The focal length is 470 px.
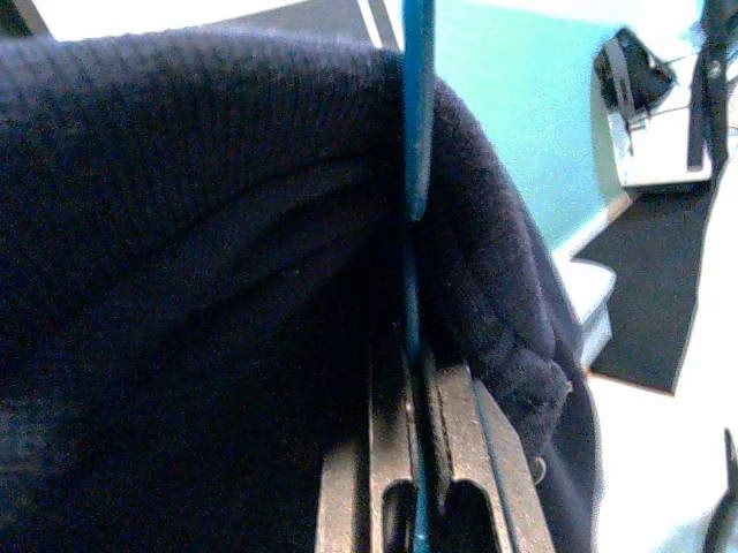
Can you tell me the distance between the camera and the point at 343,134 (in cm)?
7.3

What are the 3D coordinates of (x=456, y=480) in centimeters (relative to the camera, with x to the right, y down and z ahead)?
(1.3, 3.0, 6.5)

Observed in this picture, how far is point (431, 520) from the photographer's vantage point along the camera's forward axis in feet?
0.22

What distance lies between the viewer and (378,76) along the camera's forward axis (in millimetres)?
71

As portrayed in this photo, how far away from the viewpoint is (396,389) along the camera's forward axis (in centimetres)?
7.6

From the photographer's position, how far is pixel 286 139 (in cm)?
6.8

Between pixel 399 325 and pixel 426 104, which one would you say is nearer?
pixel 426 104

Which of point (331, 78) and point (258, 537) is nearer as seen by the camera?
point (331, 78)

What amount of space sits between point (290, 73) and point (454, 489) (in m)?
0.06

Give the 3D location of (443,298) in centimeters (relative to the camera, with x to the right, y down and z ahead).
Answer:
(1.5, 0.6, 9.0)

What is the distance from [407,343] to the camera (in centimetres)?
8.2

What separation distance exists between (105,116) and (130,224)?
13 mm

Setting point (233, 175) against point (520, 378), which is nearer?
point (233, 175)

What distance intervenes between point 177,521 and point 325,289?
50 millimetres

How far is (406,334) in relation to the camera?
8.3 centimetres

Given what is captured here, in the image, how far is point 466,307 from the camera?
0.09 m

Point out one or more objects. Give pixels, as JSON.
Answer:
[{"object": "blue hanger", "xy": [418, 115]}]

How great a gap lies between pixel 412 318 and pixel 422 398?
0.045 feet
